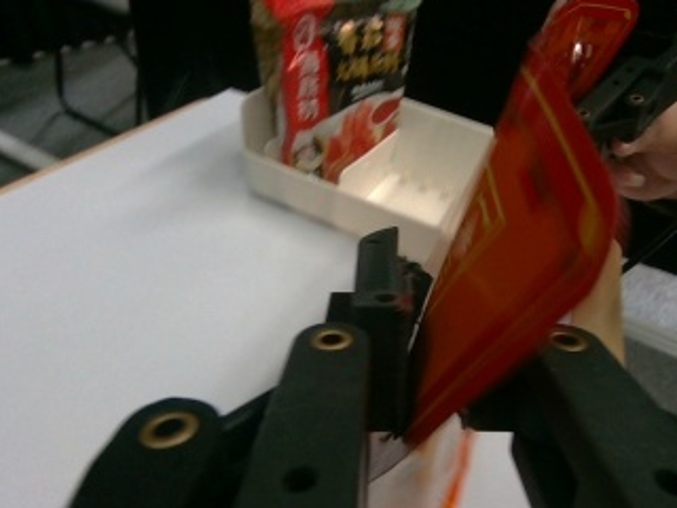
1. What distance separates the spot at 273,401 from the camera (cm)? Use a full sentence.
Seen from the camera, the spot at 273,401 lies at a depth of 6.0 cm.
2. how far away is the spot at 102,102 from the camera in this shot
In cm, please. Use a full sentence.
The spot at 102,102 lies at roughly 197.8 cm from the camera.
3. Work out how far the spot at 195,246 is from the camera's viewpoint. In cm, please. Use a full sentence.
The spot at 195,246 sits 40.9 cm from the camera.
